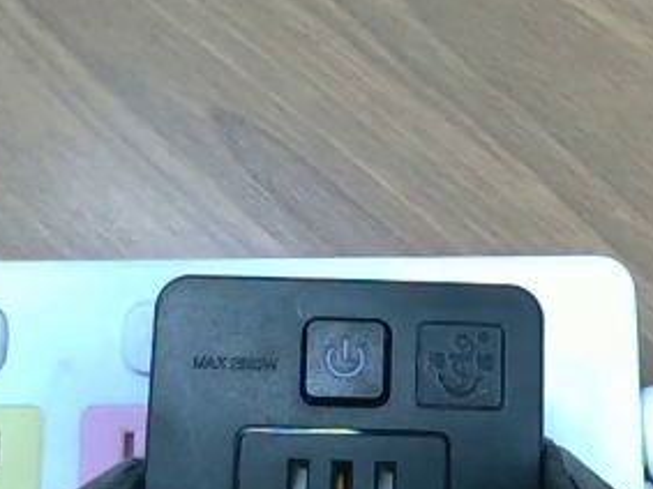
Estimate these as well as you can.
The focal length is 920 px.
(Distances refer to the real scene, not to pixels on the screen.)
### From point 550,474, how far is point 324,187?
It comes to 12.1 cm.

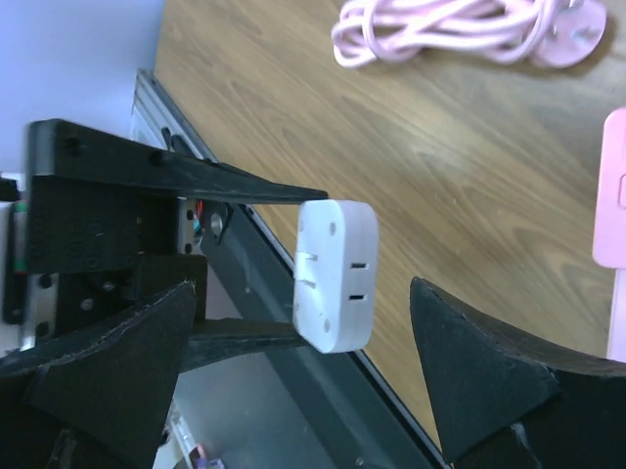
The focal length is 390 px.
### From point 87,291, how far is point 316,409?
It comes to 32.5 cm.

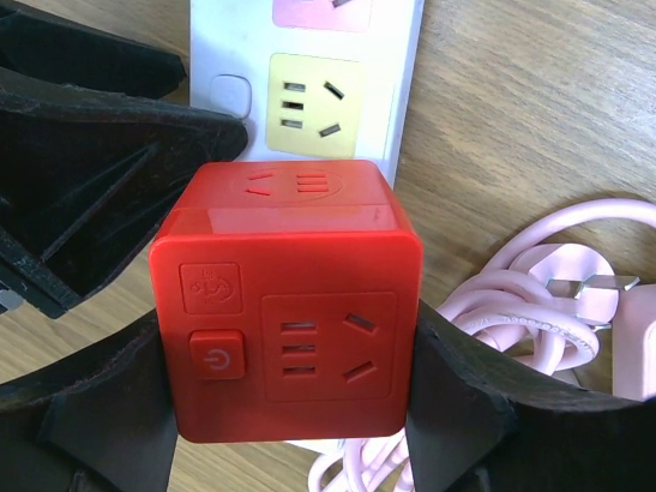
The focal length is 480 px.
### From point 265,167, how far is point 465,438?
It comes to 9.4 cm.

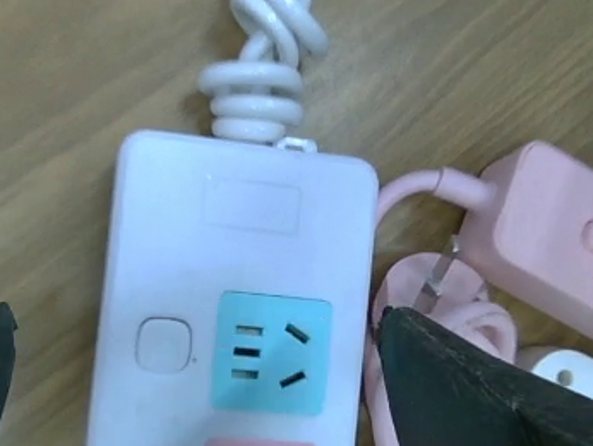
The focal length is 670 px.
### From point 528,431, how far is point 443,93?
It comes to 18.4 cm.

